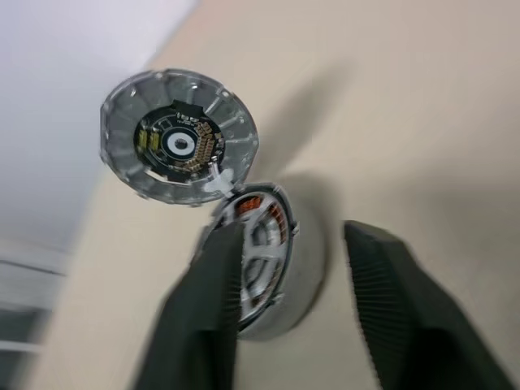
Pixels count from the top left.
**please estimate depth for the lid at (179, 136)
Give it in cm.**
approx. 18.7 centimeters

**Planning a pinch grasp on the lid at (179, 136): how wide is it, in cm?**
approx. 8.8 centimeters

